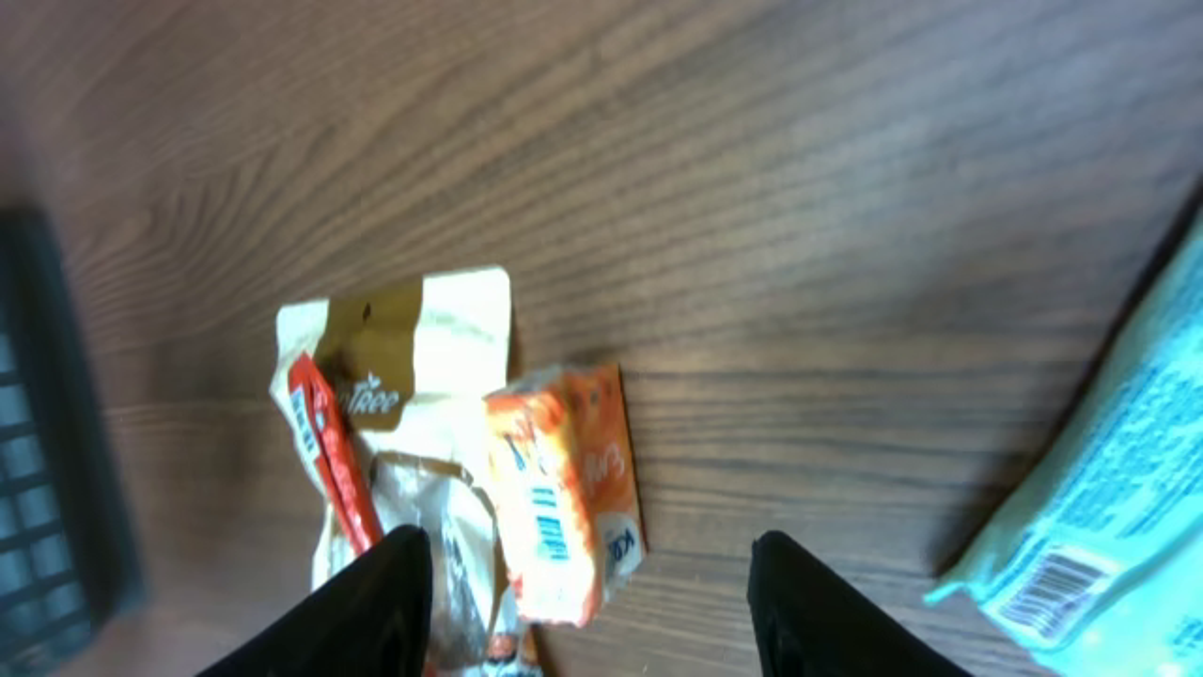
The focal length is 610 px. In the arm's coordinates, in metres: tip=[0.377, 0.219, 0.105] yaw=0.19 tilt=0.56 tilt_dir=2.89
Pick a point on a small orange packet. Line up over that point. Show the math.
Small orange packet: at (566, 499)
Spot straight below the gripper: (775, 386)
Gap right in the image ≈ -0.047 m
Gap up in the image ≈ -0.030 m
Image right, in the arm's axes = (cos(yaw), sin(yaw)) = (cos(0.19), sin(0.19)) = (0.982, 0.189)
Image up, in the arm's axes = (-sin(yaw), cos(yaw)) = (-0.189, 0.982)
Move = gap right * image right + gap up * image up = -0.047 * (0.982, 0.189) + (-0.030) * (-0.189, 0.982) = (-0.040, -0.038) m
New position = tip + move = (0.377, 0.219) + (-0.040, -0.038) = (0.337, 0.181) m
Length of the move = sqrt((-0.040)^2 + (-0.038)^2) = 0.055 m
Lined up before moving (within 0.02 m)? 0.055 >= 0.02, so no
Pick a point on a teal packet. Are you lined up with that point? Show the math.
Teal packet: at (1079, 566)
Spot straight below the gripper: (775, 386)
Gap right in the image ≈ 0.077 m
Gap up in the image ≈ -0.027 m
Image right, in the arm's axes = (cos(yaw), sin(yaw)) = (cos(0.19), sin(0.19)) = (0.982, 0.189)
Image up, in the arm's axes = (-sin(yaw), cos(yaw)) = (-0.189, 0.982)
Move = gap right * image right + gap up * image up = 0.077 * (0.982, 0.189) + (-0.027) * (-0.189, 0.982) = (0.081, -0.012) m
New position = tip + move = (0.377, 0.219) + (0.081, -0.012) = (0.458, 0.207) m
Length of the move = sqrt(0.081^2 + (-0.012)^2) = 0.082 m
Lined up (within 0.02 m)? 0.082 >= 0.02, so no
